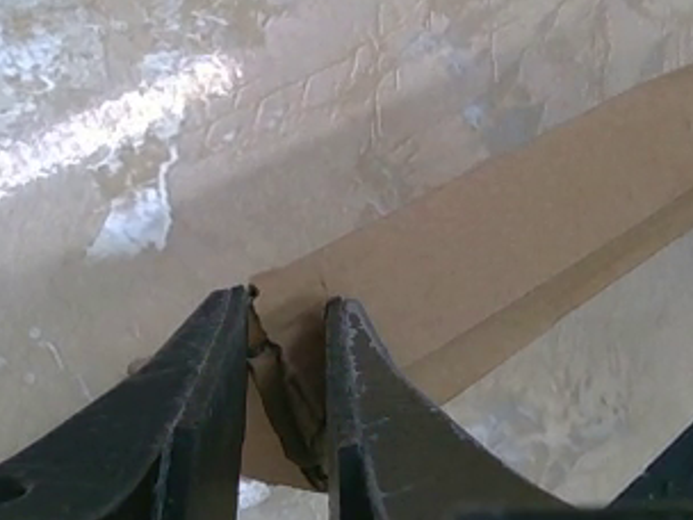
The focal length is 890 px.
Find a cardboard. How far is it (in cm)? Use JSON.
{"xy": [473, 267], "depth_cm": 16.2}
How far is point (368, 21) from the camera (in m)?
0.266
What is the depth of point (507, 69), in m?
0.286
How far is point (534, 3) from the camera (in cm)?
29.8
